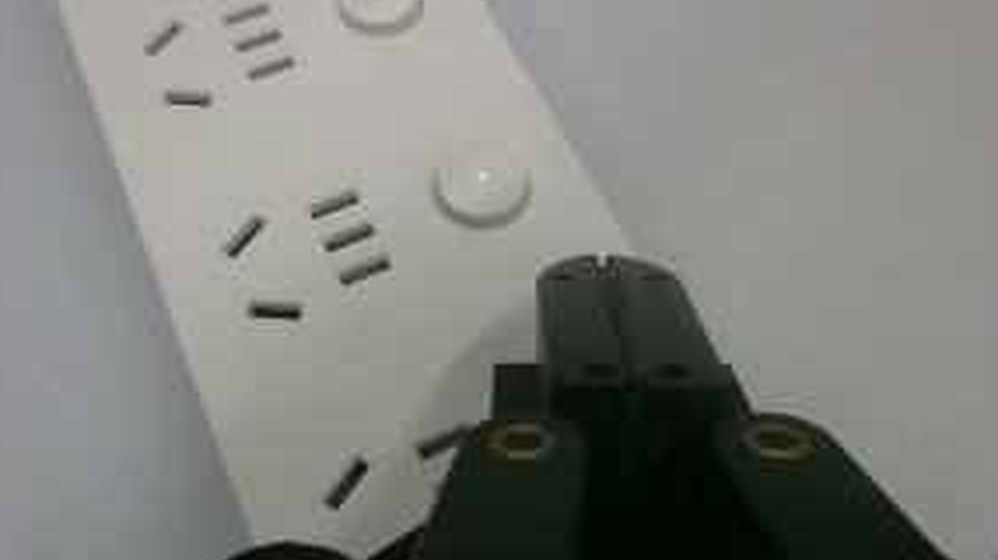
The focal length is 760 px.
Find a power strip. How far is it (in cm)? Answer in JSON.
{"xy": [362, 194], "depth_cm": 12.3}
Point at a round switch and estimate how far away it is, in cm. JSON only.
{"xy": [383, 5], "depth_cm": 13.4}
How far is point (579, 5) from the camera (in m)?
0.18
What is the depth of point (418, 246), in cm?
12.0
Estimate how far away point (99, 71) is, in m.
0.13
